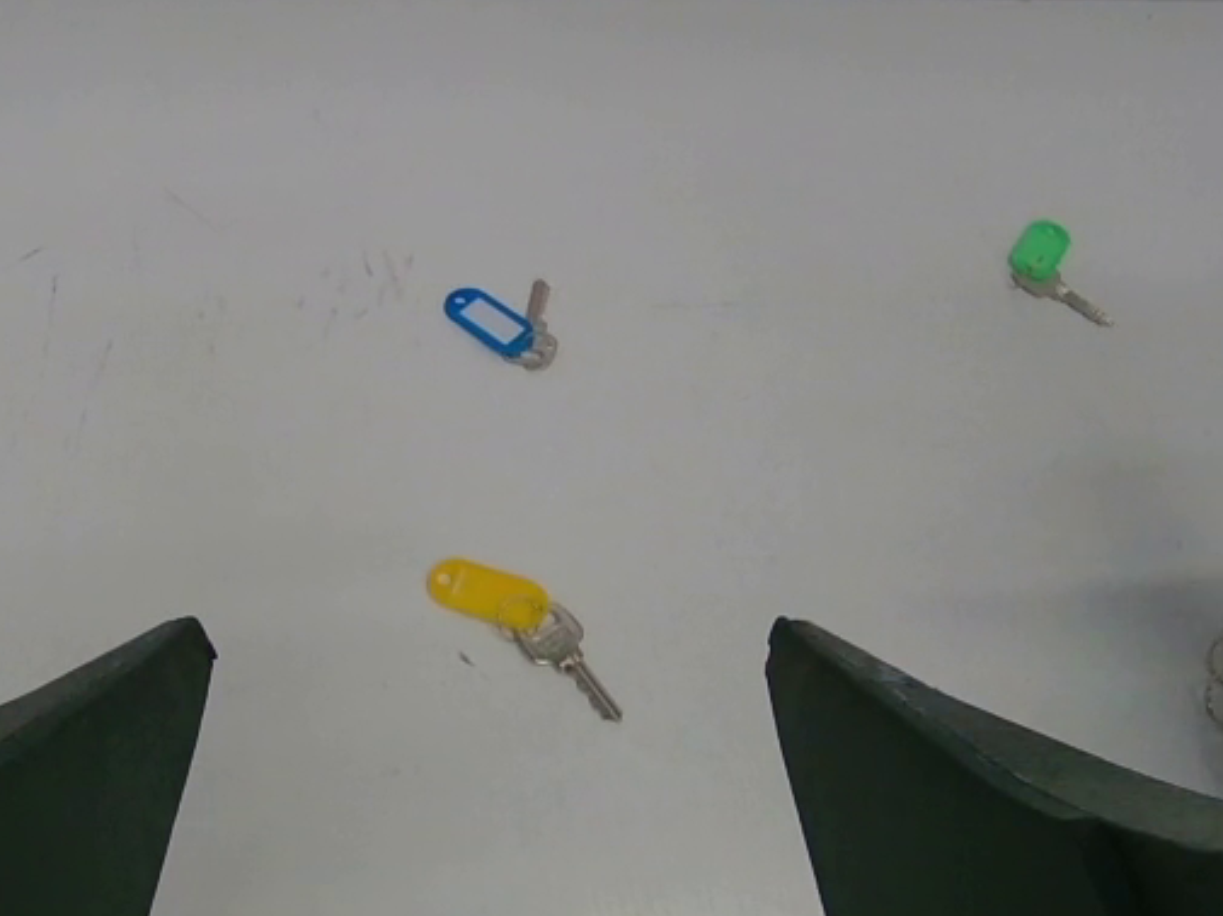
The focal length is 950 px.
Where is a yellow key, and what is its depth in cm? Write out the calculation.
Position in the image: (502, 599)
Edge pixels: (430, 574), (547, 613)
Size in the image = √((547 - 430)² + (613 - 574)²) = 123 px
Real size ≈ 4.8 cm
Distance = focal length × real size / size in the image = 950 × 4.8 / 123 = 37.1 cm
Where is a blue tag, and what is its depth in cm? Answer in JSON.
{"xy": [475, 311], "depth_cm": 44.1}
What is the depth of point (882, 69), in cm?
55.8
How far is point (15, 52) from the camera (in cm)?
51.0
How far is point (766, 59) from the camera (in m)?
0.554
